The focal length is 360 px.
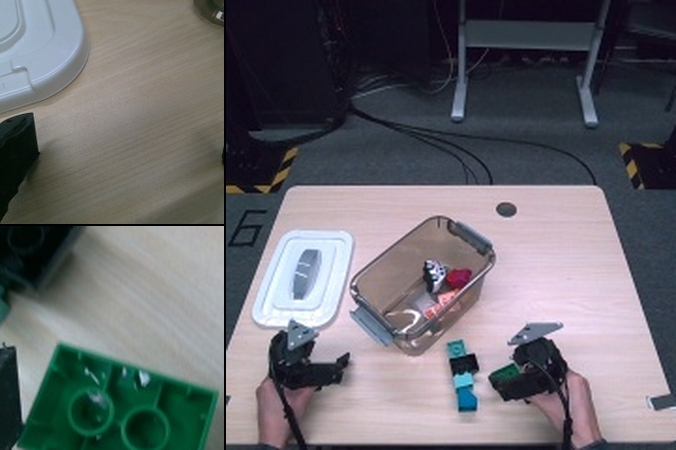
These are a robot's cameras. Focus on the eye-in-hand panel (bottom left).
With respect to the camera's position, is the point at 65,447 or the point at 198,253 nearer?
the point at 65,447

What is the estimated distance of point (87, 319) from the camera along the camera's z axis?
13.5 centimetres

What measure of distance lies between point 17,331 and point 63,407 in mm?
44

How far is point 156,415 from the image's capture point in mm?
98

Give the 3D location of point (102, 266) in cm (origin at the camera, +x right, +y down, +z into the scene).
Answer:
(-0.4, -2.8, 14.1)

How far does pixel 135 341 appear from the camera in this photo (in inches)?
5.11

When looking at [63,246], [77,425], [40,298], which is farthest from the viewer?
[40,298]

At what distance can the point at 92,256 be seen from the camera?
0.143 metres

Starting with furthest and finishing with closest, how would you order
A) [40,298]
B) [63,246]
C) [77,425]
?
[40,298] > [63,246] > [77,425]

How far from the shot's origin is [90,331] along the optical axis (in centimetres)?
13.3

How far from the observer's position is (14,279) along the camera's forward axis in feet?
0.384

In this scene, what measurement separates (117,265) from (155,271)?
0.015 metres

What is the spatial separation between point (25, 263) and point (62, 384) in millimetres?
44

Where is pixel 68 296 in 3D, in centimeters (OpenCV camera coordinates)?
(-1.6, -1.6, 13.9)

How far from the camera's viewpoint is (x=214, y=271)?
0.135m

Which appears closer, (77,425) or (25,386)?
(77,425)

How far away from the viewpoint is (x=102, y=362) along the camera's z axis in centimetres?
10.3

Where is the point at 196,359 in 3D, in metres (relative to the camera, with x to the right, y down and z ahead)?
(0.030, 0.008, 0.125)

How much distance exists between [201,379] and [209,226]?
0.062m

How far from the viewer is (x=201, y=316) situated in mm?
130

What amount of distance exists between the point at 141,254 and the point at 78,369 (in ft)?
0.188

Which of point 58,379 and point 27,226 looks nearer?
point 58,379
